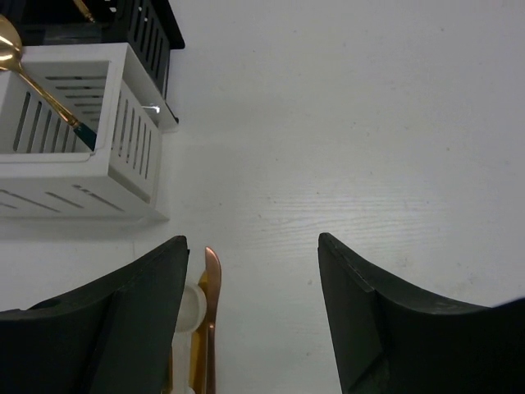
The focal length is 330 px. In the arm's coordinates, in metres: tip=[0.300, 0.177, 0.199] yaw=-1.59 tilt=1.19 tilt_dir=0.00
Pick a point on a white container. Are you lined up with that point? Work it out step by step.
White container: pixel (53, 178)
Going straight down, the gripper lands at: (270, 275)
Gap right in the picture ≈ -0.137 m
Gap up in the picture ≈ 0.053 m
Picture right, in the arm's axes = (cos(yaw), sin(yaw)) = (cos(-1.59), sin(-1.59)) = (-0.019, -1.000)
Picture up, in the arm's axes = (-sin(yaw), cos(yaw)) = (1.000, -0.019)
Move = gap right × picture right + gap up × picture up = -0.137 × (-0.019, -1.000) + 0.053 × (1.000, -0.019) = (0.056, 0.136) m
New position = tip + move = (0.300, 0.177) + (0.056, 0.136) = (0.356, 0.313) m
Length of the move = √(0.056² + 0.136²) = 0.147 m
Lined up (within 0.02 m)? 0.147 ≥ 0.02, so no
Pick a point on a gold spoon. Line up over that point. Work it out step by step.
Gold spoon: pixel (13, 59)
Going straight down, the gripper lands at: (270, 275)
Gap right in the picture ≈ -0.178 m
Gap up in the picture ≈ 0.144 m
Picture right, in the arm's axes = (cos(yaw), sin(yaw)) = (cos(-1.59), sin(-1.59)) = (-0.019, -1.000)
Picture up, in the arm's axes = (-sin(yaw), cos(yaw)) = (1.000, -0.019)
Move = gap right × picture right + gap up × picture up = -0.178 × (-0.019, -1.000) + 0.144 × (1.000, -0.019) = (0.147, 0.175) m
New position = tip + move = (0.300, 0.177) + (0.147, 0.175) = (0.447, 0.352) m
Length of the move = √(0.147² + 0.175²) = 0.229 m
Lined up before the move (within 0.02 m)? 0.229 ≥ 0.02, so no
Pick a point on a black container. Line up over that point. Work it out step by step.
Black container: pixel (144, 24)
Going straight down, the gripper lands at: (270, 275)
Gap right in the picture ≈ -0.105 m
Gap up in the picture ≈ 0.215 m
Picture right, in the arm's axes = (cos(yaw), sin(yaw)) = (cos(-1.59), sin(-1.59)) = (-0.019, -1.000)
Picture up, in the arm's axes = (-sin(yaw), cos(yaw)) = (1.000, -0.019)
Move = gap right × picture right + gap up × picture up = -0.105 × (-0.019, -1.000) + 0.215 × (1.000, -0.019) = (0.217, 0.101) m
New position = tip + move = (0.300, 0.177) + (0.217, 0.101) = (0.517, 0.278) m
Length of the move = √(0.217² + 0.101²) = 0.239 m
Lined up before the move (within 0.02 m)? 0.239 ≥ 0.02, so no
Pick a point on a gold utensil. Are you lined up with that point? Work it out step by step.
Gold utensil: pixel (88, 12)
Going straight down, the gripper lands at: (270, 275)
Gap right in the picture ≈ -0.156 m
Gap up in the picture ≈ 0.226 m
Picture right, in the arm's axes = (cos(yaw), sin(yaw)) = (cos(-1.59), sin(-1.59)) = (-0.019, -1.000)
Picture up, in the arm's axes = (-sin(yaw), cos(yaw)) = (1.000, -0.019)
Move = gap right × picture right + gap up × picture up = -0.156 × (-0.019, -1.000) + 0.226 × (1.000, -0.019) = (0.229, 0.152) m
New position = tip + move = (0.300, 0.177) + (0.229, 0.152) = (0.529, 0.329) m
Length of the move = √(0.229² + 0.152²) = 0.275 m
Lined up (within 0.02 m)? 0.275 ≥ 0.02, so no
